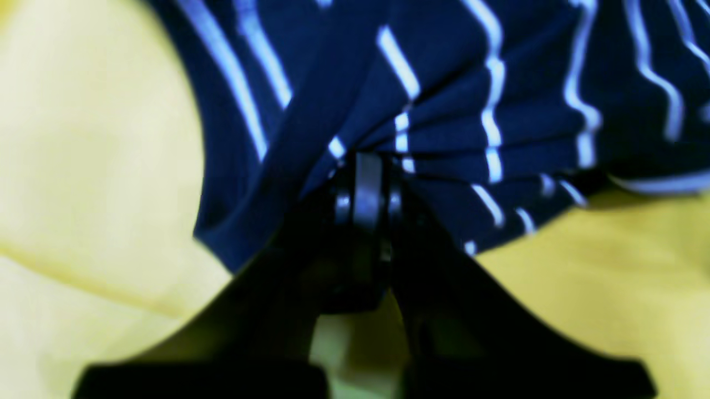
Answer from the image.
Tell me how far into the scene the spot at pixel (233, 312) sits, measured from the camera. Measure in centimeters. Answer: 5.7 centimeters
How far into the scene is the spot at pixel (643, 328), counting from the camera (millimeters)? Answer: 117 millimeters
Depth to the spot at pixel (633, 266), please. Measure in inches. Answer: 4.7 inches
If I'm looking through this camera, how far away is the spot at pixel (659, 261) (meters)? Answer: 0.121 meters
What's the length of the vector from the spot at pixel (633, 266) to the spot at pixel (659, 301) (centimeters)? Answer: 1.7 centimeters
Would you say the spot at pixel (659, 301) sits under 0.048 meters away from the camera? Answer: No
